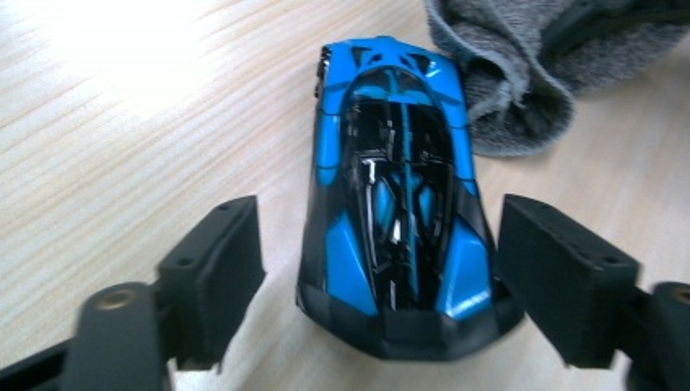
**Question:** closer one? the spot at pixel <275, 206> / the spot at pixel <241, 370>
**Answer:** the spot at pixel <241, 370>

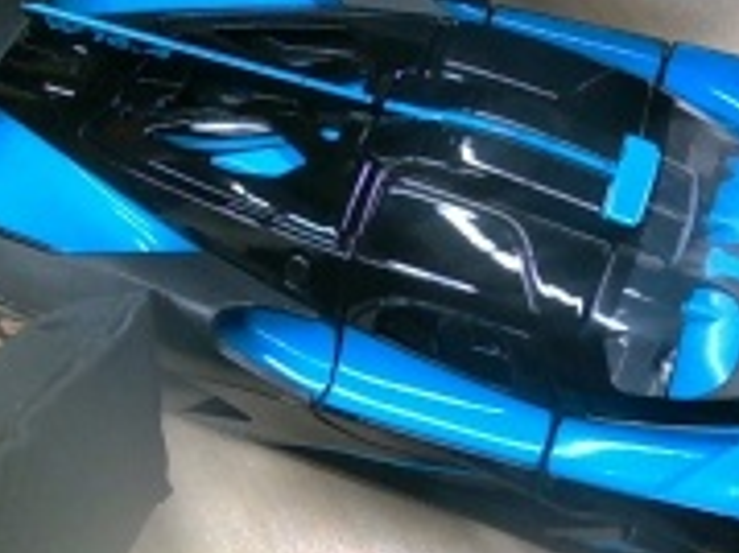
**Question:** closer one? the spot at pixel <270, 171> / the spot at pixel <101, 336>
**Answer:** the spot at pixel <101, 336>

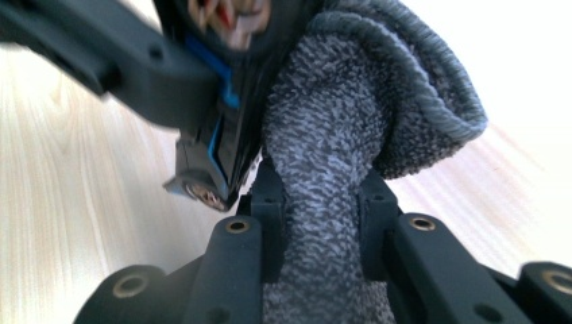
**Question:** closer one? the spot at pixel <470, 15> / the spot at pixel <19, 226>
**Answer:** the spot at pixel <19, 226>

